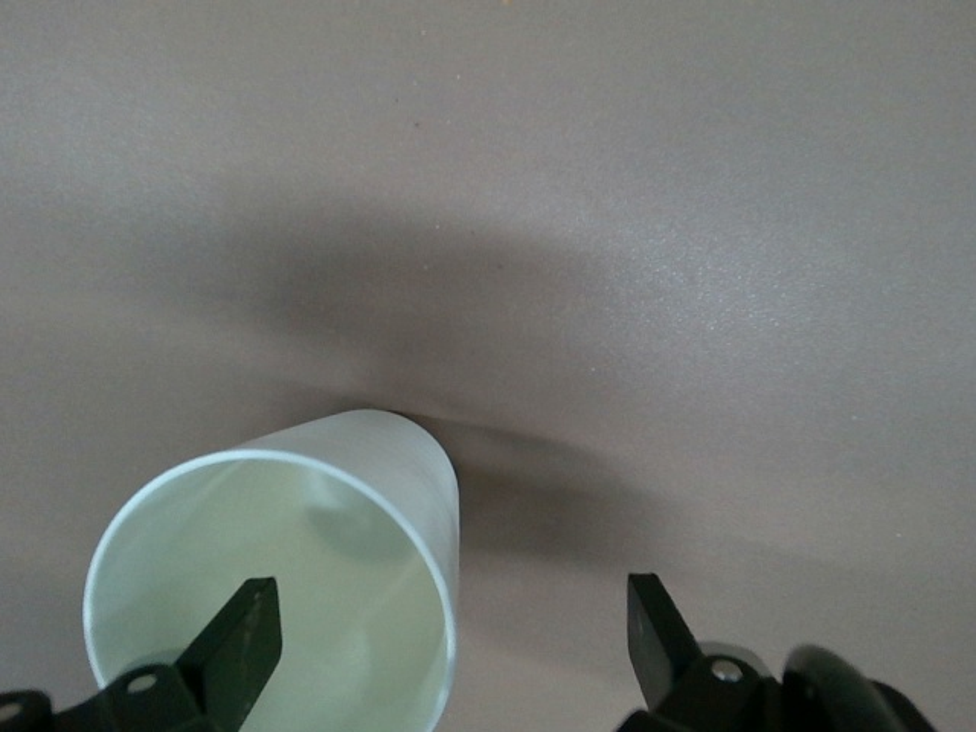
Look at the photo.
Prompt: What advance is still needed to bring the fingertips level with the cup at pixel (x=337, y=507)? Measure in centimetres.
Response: 3.3 centimetres

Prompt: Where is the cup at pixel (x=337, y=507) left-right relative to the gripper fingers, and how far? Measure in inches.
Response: 1.6 inches to the left

